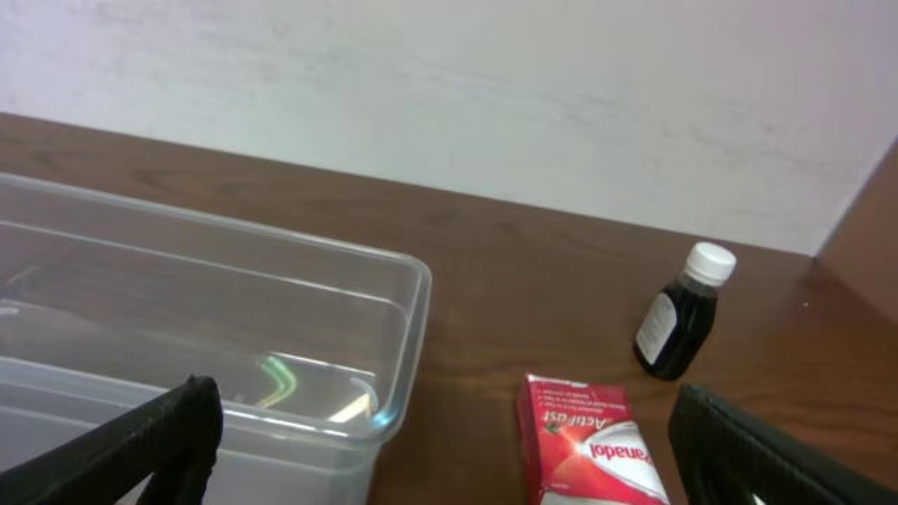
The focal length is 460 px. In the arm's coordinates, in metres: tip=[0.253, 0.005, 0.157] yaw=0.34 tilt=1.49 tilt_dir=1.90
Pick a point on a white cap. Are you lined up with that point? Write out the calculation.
White cap: pixel (712, 260)
Going straight down, the gripper lands: below the picture
Error right in the picture ≈ 0.200 m
Error up in the picture ≈ 0.219 m
Picture right, in the arm's axes = (cos(yaw), sin(yaw)) = (cos(0.34), sin(0.34)) = (0.943, 0.333)
Picture up, in the arm's axes = (-sin(yaw), cos(yaw)) = (-0.333, 0.943)
Move = error right × picture right + error up × picture up = 0.200 × (0.943, 0.333) + 0.219 × (-0.333, 0.943) = (0.116, 0.273) m
Goal = tip + move = (0.253, 0.005) + (0.116, 0.273) = (0.369, 0.278) m
Distance to move = √(0.116² + 0.273²) = 0.297 m
Lined up (within 0.02 m)? 0.297 ≥ 0.02, so no
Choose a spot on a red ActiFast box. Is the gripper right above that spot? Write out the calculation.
Red ActiFast box: pixel (587, 460)
Going straight down, the gripper lands: below the picture
Error right in the picture ≈ 0.094 m
Error up in the picture ≈ 0.095 m
Picture right, in the arm's axes = (cos(yaw), sin(yaw)) = (cos(0.34), sin(0.34)) = (0.943, 0.333)
Picture up, in the arm's axes = (-sin(yaw), cos(yaw)) = (-0.333, 0.943)
Move = error right × picture right + error up × picture up = 0.094 × (0.943, 0.333) + 0.095 × (-0.333, 0.943) = (0.057, 0.121) m
Goal = tip + move = (0.253, 0.005) + (0.057, 0.121) = (0.310, 0.126) m
Distance to move = √(0.057² + 0.121²) = 0.134 m
Lined up (within 0.02 m)? 0.134 ≥ 0.02, so no
